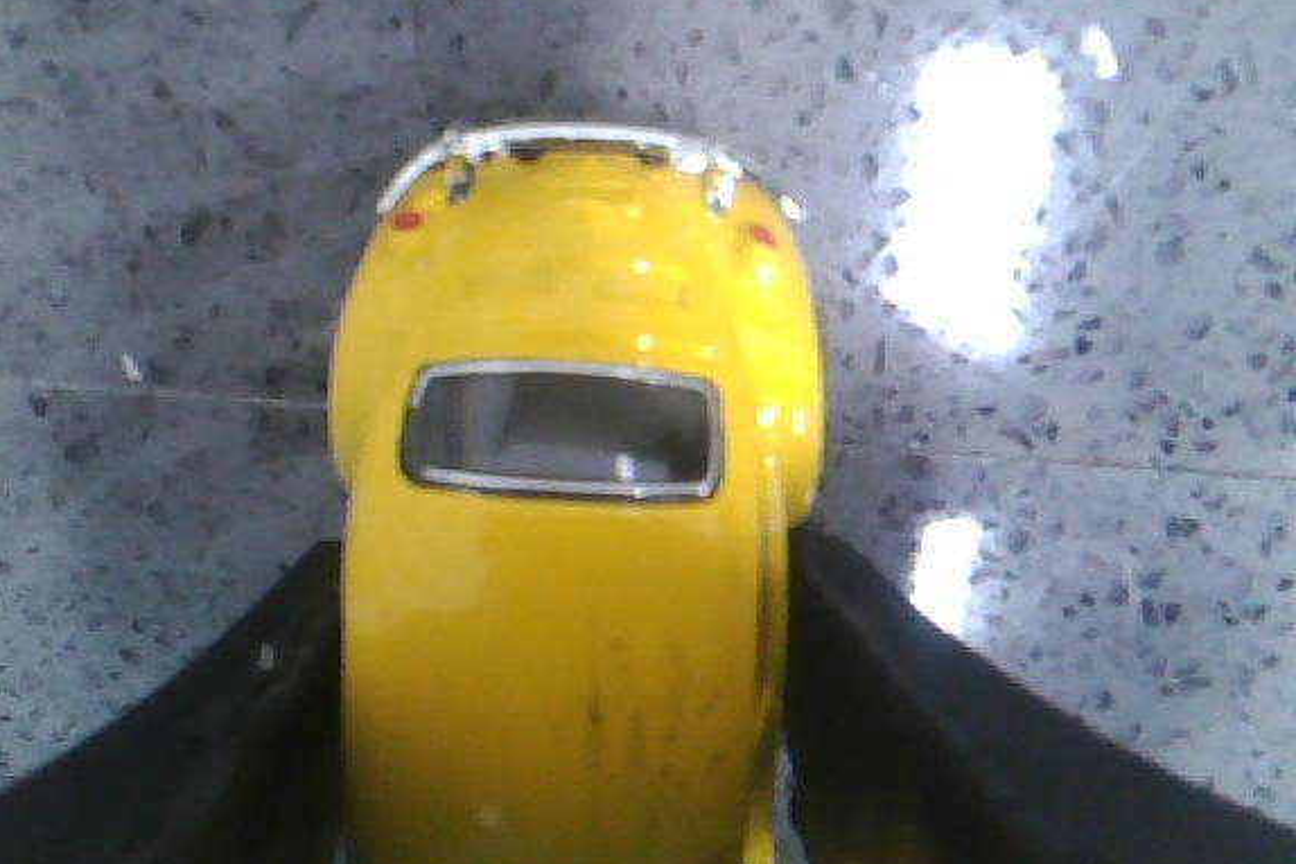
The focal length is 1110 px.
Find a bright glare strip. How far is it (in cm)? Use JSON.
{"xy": [976, 145], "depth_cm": 11.0}
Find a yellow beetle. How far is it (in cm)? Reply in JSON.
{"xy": [581, 382], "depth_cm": 8.9}
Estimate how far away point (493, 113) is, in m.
0.113
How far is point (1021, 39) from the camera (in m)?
0.107
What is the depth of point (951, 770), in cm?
7.3
